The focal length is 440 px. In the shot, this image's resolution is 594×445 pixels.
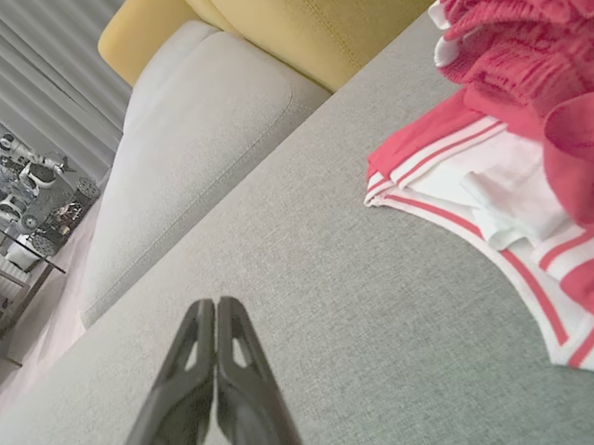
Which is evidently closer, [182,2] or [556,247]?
[556,247]

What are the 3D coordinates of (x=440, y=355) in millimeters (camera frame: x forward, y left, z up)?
(192, -59, -56)

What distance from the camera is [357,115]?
37.3 centimetres

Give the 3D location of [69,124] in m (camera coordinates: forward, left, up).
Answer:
(3.530, 1.889, 0.840)

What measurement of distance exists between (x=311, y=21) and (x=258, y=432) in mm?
577

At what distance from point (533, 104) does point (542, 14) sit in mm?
30

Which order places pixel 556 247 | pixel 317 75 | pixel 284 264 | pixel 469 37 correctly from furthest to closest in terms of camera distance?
pixel 317 75 → pixel 284 264 → pixel 469 37 → pixel 556 247

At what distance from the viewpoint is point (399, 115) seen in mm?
329

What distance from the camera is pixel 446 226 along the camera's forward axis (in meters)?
0.232

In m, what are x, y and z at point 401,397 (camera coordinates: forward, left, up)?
(0.190, -0.044, -0.074)

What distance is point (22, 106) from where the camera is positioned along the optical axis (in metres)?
3.381

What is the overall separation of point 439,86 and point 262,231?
0.496 feet

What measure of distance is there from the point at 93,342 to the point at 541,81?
1.484 ft

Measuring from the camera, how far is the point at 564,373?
16.4 cm

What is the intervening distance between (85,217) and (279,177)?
3.265m

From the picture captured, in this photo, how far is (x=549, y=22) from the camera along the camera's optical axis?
0.184 meters

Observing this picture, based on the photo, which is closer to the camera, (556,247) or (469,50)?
(556,247)

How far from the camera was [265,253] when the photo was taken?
1.040 ft

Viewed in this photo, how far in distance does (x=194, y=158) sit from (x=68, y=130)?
11.190ft

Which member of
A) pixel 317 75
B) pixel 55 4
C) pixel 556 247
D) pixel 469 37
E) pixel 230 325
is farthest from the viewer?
pixel 55 4

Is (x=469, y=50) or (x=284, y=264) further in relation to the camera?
(x=284, y=264)

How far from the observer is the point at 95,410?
0.338 metres

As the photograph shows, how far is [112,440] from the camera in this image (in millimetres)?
292
